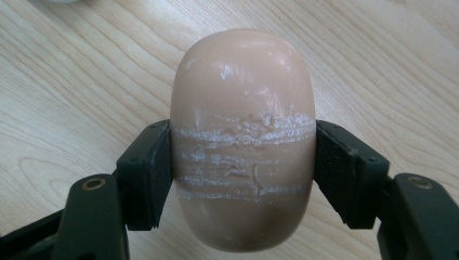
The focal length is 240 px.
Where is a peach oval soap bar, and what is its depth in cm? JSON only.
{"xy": [243, 116], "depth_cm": 7.1}
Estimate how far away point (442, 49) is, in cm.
15.2
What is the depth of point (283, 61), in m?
0.074
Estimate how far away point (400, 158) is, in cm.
16.1
